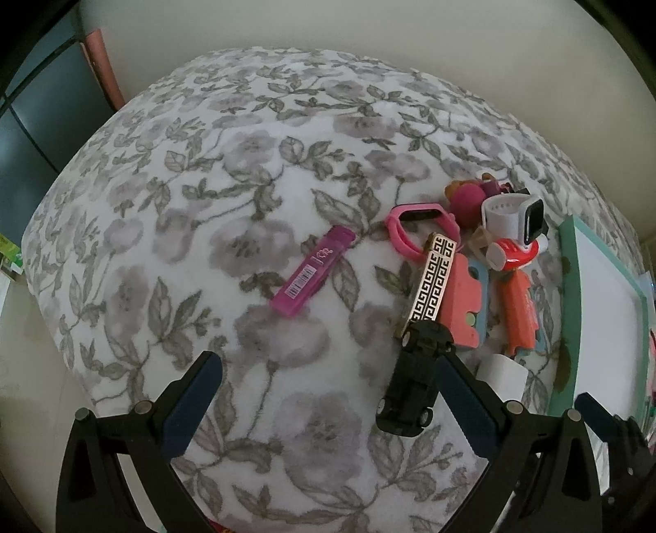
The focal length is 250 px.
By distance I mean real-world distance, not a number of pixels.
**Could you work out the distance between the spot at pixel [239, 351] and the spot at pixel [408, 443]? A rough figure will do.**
~0.14 m

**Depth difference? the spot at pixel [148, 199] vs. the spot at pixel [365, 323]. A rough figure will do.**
~0.04 m

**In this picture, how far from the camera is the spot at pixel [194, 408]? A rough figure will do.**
~0.08 m

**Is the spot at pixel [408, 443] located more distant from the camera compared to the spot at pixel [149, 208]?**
nope

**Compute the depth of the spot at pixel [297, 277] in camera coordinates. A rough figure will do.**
~0.17 m

